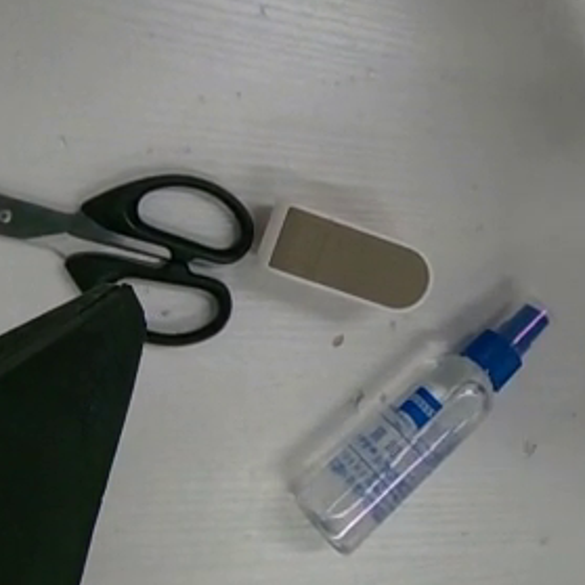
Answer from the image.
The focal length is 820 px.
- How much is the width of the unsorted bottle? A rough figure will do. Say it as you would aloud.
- Thirty millimetres
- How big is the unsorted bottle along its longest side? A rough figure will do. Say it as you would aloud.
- One hundred twenty-seven millimetres
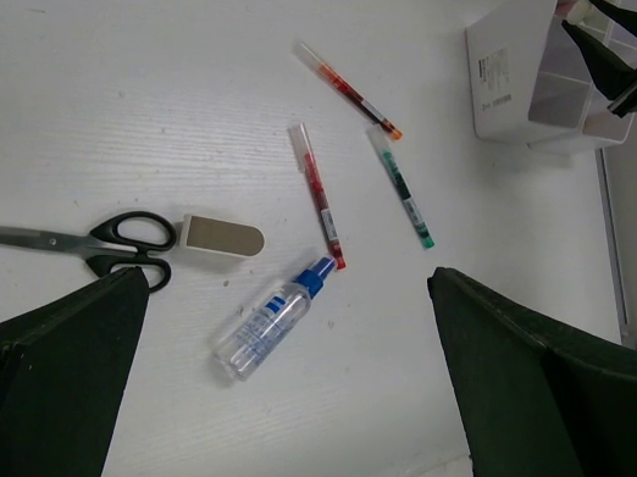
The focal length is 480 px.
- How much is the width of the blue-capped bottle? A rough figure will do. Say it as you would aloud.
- Thirty-one millimetres
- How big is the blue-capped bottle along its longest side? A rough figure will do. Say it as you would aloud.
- One hundred thirty millimetres
